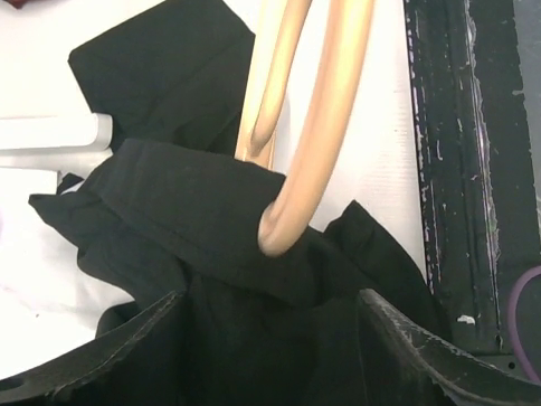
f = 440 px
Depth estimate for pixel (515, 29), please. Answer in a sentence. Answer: It's 43.9 cm away.
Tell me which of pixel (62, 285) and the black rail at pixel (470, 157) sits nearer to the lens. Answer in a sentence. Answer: That would be pixel (62, 285).
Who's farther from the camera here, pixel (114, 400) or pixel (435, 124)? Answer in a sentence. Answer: Pixel (435, 124) is farther.
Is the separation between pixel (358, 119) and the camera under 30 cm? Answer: no
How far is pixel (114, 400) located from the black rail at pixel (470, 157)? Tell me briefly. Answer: roughly 41.1 cm
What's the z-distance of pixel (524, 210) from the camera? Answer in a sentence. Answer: It's 40.1 cm away.
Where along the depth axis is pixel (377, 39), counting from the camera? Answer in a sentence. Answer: Pixel (377, 39) sits about 44.8 cm away.
